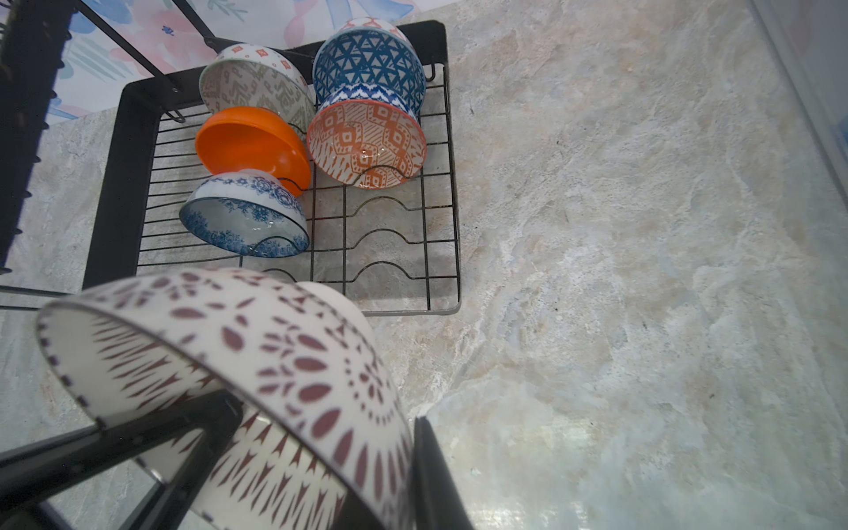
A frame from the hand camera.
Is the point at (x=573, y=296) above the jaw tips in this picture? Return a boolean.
True.

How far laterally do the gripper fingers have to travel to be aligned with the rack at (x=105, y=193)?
Left 0.337 m.

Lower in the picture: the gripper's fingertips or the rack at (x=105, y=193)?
The gripper's fingertips.

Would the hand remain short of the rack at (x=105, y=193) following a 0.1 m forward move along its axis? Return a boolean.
True

